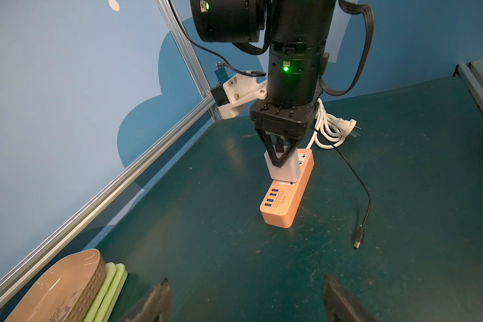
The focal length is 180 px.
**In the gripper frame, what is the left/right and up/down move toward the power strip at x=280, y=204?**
Right by 0.054 m, down by 0.080 m.

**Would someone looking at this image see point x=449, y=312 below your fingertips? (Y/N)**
Y.

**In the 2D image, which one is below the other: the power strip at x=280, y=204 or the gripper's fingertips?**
The gripper's fingertips.

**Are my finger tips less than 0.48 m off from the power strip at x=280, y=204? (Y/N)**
Y.

